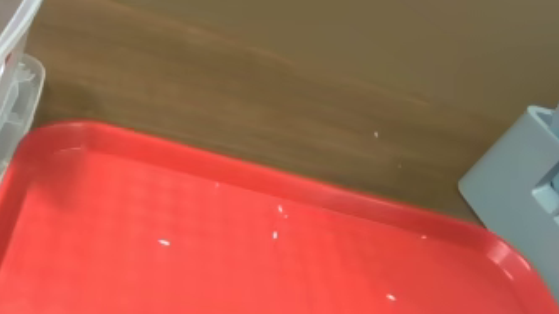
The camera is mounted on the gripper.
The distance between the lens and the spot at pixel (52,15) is 0.500 m.
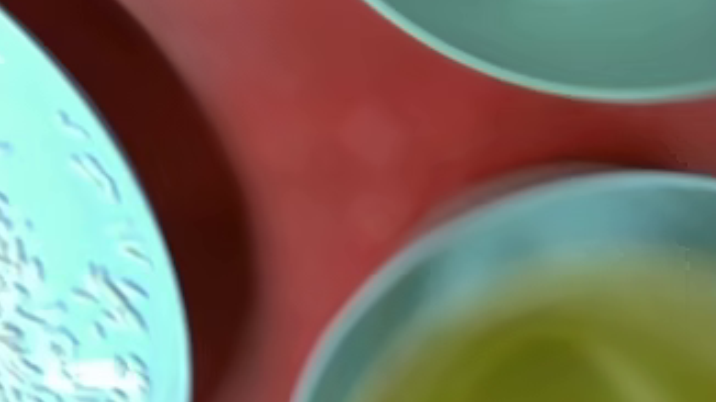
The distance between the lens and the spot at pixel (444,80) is 0.150 m.
